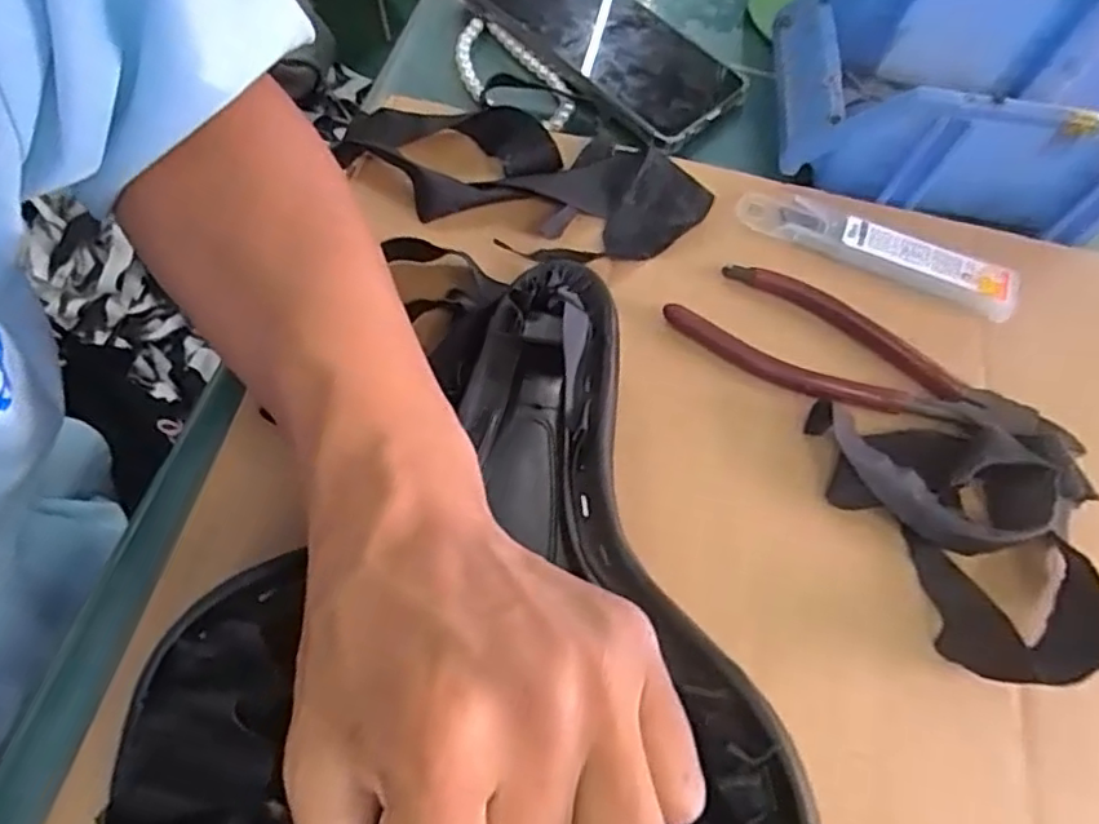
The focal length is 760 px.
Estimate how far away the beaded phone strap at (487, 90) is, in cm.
41.1
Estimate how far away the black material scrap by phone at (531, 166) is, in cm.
35.7
